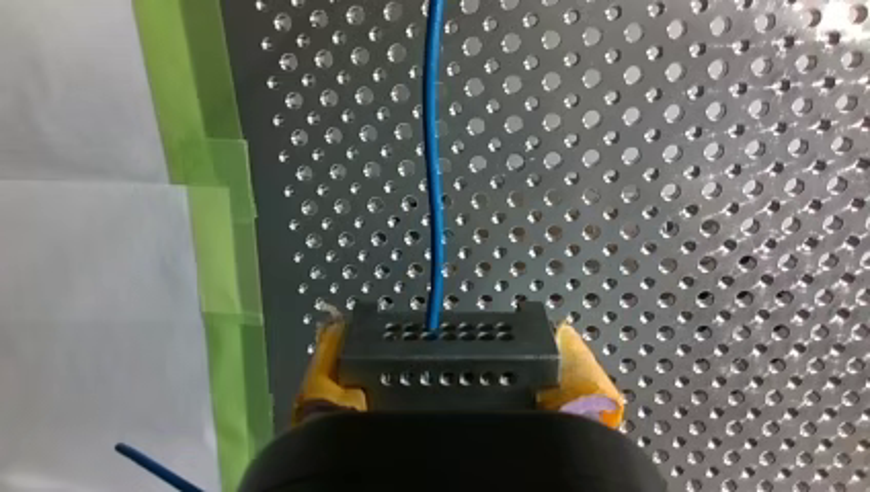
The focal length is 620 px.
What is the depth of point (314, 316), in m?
0.380
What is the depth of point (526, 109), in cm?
32.4
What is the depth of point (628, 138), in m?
0.320
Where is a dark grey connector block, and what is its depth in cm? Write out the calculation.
Pixel: (450, 343)
Edges: (341, 355), (557, 355)
Apparent size = 557 - 341 = 216 px
True size ≈ 4.1 cm
Distance = focal length * true size / apparent size = 620 * 4.1 / 216 = 11.8 cm
